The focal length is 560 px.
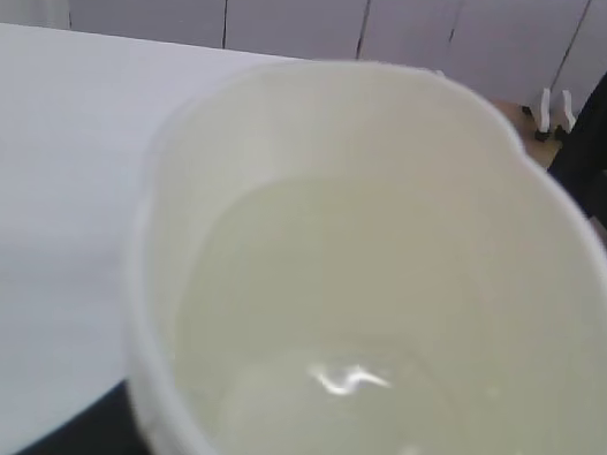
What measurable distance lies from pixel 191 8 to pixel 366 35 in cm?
53.6

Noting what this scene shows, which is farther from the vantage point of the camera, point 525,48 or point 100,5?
point 525,48

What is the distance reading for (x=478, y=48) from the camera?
6.138ft

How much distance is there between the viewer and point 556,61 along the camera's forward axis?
77.43 inches

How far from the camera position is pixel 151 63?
1.291 feet

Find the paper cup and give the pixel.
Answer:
(380, 293)

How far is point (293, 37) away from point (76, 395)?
1575mm

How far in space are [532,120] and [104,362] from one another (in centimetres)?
218.1

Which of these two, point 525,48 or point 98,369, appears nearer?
point 98,369

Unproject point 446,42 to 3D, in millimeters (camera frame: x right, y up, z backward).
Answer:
(466, 605, -1817)

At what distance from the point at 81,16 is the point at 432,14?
40.08 inches

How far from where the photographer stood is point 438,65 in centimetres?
187.1

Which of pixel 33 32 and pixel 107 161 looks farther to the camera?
pixel 33 32

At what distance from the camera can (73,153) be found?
0.30 metres

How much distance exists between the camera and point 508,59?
1930 mm

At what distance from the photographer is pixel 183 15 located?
1.53 m

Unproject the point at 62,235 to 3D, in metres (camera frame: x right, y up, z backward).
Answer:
(-0.106, -0.003, -0.257)

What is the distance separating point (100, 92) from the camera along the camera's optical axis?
35.4 cm
